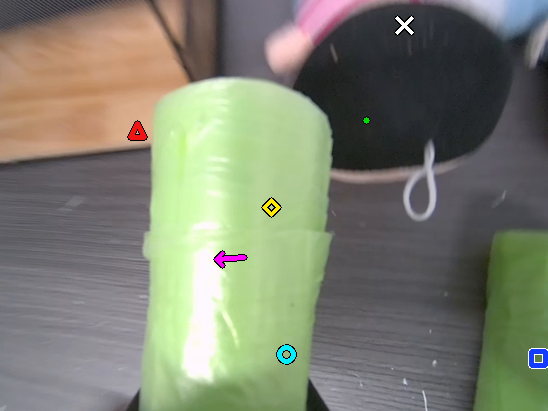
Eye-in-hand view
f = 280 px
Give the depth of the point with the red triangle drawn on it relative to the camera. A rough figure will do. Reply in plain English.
From the viewpoint of this photo, the point with the red triangle drawn on it is 9 inches away.
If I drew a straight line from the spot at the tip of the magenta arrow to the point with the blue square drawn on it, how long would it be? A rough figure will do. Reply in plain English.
Between the spot at the tip of the magenta arrow and the point with the blue square drawn on it, the distance is 7 inches.
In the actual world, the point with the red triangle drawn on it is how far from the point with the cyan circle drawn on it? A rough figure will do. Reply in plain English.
The estimated distance from the point with the cyan circle drawn on it to the point with the red triangle drawn on it is 9 inches.
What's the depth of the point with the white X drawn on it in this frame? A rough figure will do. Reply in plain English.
Seen from the camera, the point with the white X drawn on it lies at a depth of 6 inches.
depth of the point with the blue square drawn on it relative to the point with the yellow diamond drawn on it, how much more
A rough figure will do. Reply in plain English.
The extra depth of the point with the blue square drawn on it over the point with the yellow diamond drawn on it is 4 inches.
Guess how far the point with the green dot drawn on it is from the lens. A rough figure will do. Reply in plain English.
The image puts the point with the green dot drawn on it at a depth of 6 inches.
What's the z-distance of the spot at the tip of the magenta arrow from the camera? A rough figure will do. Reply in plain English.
The depth of the spot at the tip of the magenta arrow is 2 inches.
